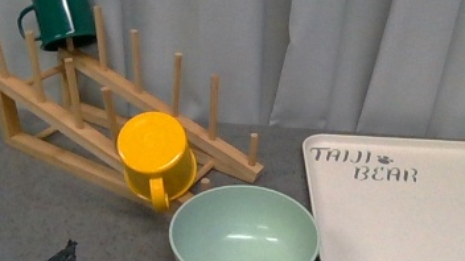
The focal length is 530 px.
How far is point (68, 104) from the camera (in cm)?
71.6
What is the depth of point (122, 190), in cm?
60.1
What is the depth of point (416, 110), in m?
0.727
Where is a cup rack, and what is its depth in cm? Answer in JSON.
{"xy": [86, 125], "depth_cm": 59.9}
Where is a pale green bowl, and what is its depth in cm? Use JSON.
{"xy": [242, 237], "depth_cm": 53.2}
